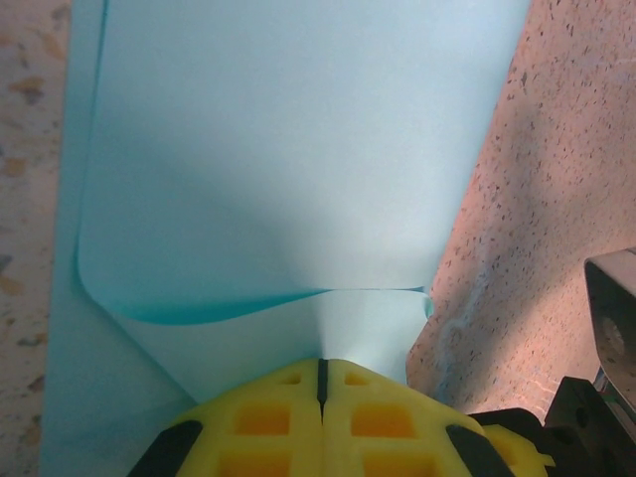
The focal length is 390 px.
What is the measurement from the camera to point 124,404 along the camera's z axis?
6.4 cm

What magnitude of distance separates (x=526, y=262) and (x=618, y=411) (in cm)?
6.6

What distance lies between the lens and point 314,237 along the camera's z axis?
82 millimetres

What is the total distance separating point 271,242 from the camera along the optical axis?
7.5 centimetres

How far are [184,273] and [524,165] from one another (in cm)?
12.9

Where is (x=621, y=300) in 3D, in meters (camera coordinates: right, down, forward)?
(0.074, 0.015, 0.093)

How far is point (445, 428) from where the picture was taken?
6.1cm

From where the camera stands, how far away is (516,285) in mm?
173

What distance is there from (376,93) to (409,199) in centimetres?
3.0

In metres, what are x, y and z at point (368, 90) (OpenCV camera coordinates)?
(0.010, -0.030, 0.078)

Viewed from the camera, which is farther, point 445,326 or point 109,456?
point 445,326

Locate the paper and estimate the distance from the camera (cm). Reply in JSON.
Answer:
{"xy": [288, 159], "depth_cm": 7.1}

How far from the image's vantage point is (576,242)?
0.725 feet

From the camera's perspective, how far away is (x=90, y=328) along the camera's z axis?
0.185 feet

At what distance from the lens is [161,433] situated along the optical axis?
0.060 m

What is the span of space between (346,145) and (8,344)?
0.209ft

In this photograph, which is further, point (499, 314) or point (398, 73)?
point (499, 314)

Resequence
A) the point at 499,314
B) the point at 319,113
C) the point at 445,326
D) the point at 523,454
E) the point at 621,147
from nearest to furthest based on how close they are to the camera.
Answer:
the point at 319,113
the point at 523,454
the point at 445,326
the point at 499,314
the point at 621,147
